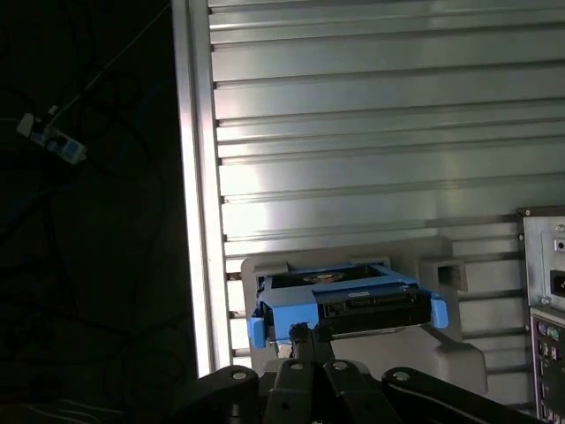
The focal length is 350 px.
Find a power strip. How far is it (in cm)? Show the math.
Location: (48, 137)
Edge pixels: (20, 121), (84, 159)
Size in pixels = √((84 - 20)² + (159 - 121)²) = 74 px
True size ≈ 23.6 cm
Depth = focal length · true size / size in pixels = 350 · 23.6 / 74 = 111.6 cm
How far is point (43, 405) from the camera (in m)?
1.148
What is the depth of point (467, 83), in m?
0.362
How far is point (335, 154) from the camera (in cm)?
36.1
